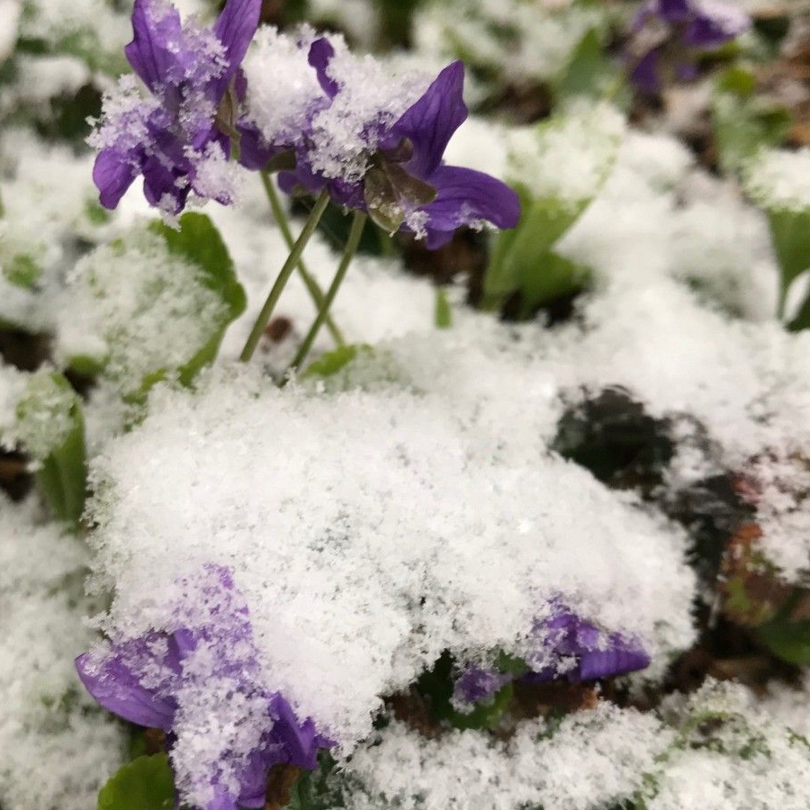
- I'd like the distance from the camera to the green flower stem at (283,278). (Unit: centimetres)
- 10.9 centimetres
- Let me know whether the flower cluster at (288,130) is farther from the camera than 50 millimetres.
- Yes
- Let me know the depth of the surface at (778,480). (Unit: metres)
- 0.121 metres
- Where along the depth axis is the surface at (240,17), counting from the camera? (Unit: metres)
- 0.100 metres
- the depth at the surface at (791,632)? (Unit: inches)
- 4.7 inches
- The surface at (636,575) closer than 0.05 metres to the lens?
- No
